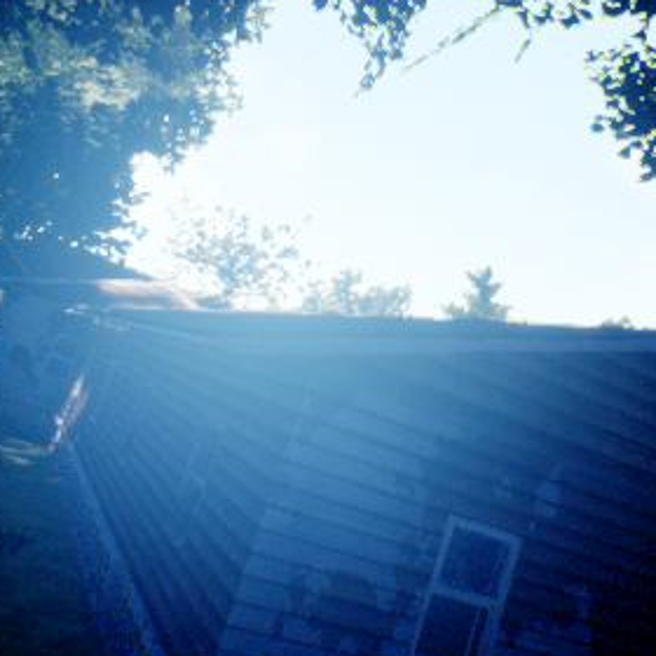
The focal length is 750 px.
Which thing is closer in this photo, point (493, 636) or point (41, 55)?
point (493, 636)

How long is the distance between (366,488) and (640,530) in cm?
387

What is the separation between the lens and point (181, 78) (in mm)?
43975

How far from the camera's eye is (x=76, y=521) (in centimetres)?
1669

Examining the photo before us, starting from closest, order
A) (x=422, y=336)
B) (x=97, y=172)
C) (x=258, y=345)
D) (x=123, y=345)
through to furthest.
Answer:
(x=258, y=345) → (x=422, y=336) → (x=123, y=345) → (x=97, y=172)

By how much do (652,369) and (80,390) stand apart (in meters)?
17.9

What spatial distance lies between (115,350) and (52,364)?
18.7m

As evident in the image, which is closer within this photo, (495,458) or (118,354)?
(495,458)

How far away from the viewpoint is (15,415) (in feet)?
97.0

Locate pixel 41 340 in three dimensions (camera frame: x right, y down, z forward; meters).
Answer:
(-10.47, 0.36, 27.44)

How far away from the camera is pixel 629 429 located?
9.61 m

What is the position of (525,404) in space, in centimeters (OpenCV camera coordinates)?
(231, 85, 898)

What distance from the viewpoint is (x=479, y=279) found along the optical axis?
3849cm

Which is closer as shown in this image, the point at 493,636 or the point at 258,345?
the point at 258,345

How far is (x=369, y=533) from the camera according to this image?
27.0ft

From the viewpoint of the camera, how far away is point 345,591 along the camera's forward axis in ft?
26.7

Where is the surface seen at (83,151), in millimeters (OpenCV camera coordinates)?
(-12572, -9140, 37430)

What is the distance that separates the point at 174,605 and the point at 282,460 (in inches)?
103

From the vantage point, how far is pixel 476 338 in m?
7.96

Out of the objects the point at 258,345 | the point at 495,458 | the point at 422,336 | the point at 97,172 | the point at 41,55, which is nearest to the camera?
the point at 258,345

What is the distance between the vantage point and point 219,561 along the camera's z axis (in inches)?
330

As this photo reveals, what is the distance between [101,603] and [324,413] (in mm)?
6301

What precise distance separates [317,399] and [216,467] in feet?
7.41
